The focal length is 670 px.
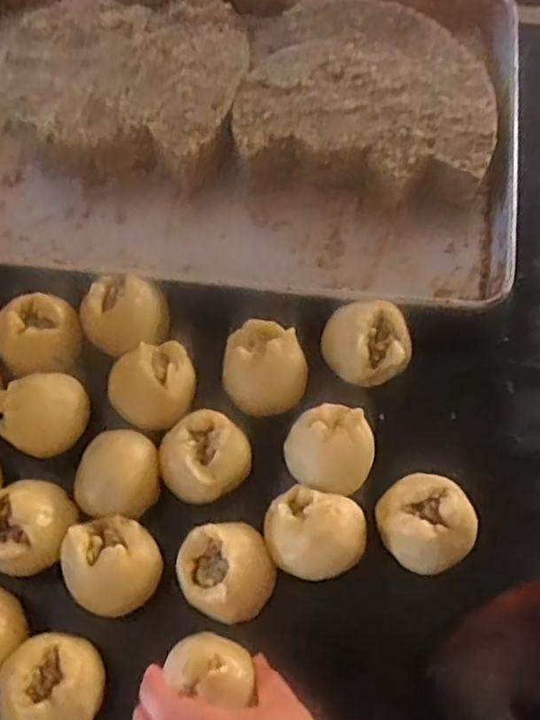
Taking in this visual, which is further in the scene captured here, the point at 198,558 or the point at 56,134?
the point at 56,134

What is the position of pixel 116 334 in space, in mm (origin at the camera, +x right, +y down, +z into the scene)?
(-138, -21, 606)

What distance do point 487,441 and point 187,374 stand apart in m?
0.27

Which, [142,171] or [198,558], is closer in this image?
[198,558]

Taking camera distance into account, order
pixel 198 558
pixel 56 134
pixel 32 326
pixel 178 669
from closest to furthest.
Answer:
1. pixel 178 669
2. pixel 198 558
3. pixel 32 326
4. pixel 56 134

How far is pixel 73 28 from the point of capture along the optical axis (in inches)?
29.95

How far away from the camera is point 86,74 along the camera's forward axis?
29.09 inches

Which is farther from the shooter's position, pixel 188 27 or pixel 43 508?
pixel 188 27

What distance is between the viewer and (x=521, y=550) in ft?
1.85

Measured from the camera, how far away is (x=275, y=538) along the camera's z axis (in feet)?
1.65

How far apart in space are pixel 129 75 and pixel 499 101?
37.8 centimetres

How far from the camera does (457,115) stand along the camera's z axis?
68.8cm

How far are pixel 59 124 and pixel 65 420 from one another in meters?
0.31

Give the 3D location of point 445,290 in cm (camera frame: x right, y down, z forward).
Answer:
(16.9, -6.4, 66.1)

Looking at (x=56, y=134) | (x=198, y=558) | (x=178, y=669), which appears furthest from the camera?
(x=56, y=134)

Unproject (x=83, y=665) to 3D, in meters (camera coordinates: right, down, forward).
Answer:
(-0.135, 0.222, 0.466)

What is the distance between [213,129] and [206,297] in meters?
0.17

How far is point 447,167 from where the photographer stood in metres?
0.67

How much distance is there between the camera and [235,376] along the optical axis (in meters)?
0.58

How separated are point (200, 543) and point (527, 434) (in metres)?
0.30

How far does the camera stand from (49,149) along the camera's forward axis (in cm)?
70.6

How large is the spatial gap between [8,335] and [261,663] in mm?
354

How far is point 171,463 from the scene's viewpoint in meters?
0.54
